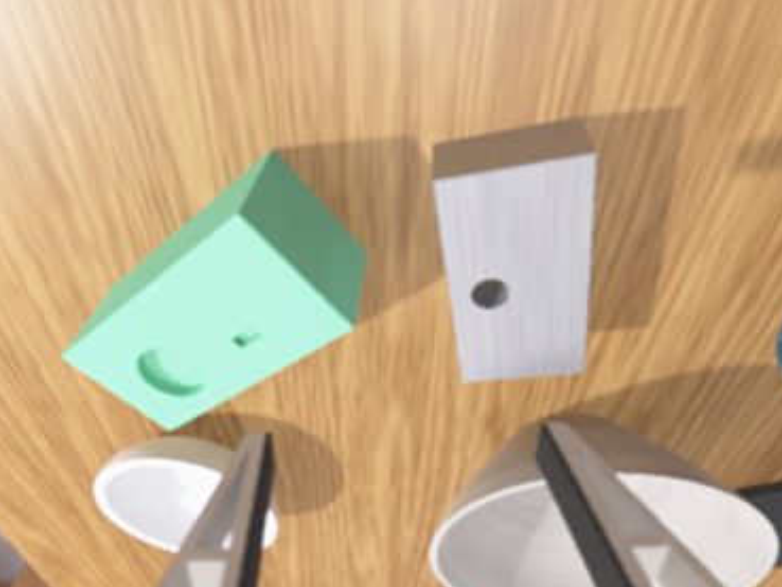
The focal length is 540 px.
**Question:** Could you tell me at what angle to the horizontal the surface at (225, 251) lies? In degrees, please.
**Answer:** 0

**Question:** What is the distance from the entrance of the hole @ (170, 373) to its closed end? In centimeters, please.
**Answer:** 0.5

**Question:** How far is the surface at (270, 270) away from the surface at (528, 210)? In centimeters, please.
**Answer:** 7.1

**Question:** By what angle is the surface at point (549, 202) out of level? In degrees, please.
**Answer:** 0

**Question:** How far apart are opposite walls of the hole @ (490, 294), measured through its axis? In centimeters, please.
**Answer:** 1.2

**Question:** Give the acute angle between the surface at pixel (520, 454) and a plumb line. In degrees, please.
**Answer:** 33

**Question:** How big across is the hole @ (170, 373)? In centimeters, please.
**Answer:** 2.3

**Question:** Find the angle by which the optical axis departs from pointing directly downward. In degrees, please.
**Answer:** 37

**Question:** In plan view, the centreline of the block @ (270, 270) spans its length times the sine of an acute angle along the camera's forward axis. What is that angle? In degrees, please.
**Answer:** 37

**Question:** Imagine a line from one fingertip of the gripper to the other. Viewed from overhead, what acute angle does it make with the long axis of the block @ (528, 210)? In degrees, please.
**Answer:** 77

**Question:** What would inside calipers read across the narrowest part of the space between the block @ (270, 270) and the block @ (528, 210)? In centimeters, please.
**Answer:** 2.7

